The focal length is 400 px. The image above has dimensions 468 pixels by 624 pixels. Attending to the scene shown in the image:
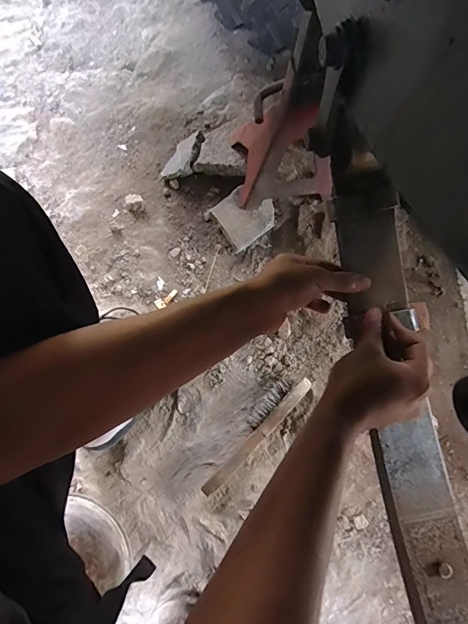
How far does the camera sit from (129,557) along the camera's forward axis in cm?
63.3

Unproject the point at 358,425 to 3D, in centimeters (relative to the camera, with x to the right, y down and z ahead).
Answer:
(11.3, 10.3, 36.5)

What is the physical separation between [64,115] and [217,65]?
1.166 feet

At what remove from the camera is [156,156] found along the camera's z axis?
84.1 centimetres

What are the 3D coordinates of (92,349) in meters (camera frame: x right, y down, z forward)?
(-0.110, 0.029, 0.314)

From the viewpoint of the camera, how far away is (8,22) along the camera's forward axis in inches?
36.53

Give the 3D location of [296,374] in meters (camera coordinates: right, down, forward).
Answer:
(0.108, 0.107, 0.694)

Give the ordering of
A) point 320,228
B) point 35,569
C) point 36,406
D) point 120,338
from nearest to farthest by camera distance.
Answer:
point 36,406 < point 120,338 < point 35,569 < point 320,228

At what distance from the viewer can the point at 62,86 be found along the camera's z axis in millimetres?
891

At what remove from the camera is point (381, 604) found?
59.7 cm

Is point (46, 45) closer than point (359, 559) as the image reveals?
No

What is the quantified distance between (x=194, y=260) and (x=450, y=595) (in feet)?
2.001

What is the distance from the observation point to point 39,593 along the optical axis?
0.370 metres

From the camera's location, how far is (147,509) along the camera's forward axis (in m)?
0.653

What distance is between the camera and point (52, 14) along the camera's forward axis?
948 mm

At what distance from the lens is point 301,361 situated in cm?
70.0

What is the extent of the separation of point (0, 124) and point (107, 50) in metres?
0.299

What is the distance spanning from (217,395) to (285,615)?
430mm

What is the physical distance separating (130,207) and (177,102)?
0.888 feet

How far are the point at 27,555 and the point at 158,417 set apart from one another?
32.1 cm

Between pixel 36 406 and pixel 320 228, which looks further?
pixel 320 228

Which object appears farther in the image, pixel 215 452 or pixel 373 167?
pixel 215 452

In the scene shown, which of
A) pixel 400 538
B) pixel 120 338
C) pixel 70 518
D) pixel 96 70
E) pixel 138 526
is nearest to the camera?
pixel 120 338
